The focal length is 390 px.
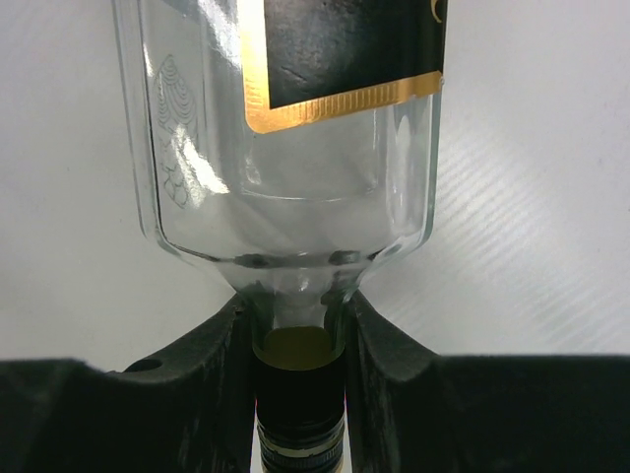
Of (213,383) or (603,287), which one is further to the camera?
(603,287)

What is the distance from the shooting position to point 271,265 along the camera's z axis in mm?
115

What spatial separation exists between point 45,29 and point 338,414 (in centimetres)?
16.0

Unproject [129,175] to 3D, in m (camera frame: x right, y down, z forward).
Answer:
(-0.071, -0.024, 0.145)

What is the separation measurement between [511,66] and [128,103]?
0.132m

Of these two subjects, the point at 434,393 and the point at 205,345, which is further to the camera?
the point at 205,345

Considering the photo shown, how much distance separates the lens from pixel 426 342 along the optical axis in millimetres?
158

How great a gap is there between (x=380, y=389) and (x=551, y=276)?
11.4cm

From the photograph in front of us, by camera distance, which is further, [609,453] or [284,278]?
[284,278]

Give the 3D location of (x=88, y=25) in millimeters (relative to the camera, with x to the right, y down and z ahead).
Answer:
(-78, -73, 130)

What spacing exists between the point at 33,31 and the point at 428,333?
7.16 inches

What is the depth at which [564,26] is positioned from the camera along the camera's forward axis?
0.121 meters

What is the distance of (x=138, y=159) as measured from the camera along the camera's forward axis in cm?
14.2

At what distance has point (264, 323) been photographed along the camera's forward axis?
0.375 feet

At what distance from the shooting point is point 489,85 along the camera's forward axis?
0.418 ft

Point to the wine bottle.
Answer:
(295, 148)

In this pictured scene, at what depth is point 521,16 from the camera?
121 millimetres

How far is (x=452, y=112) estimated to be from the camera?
5.14 inches
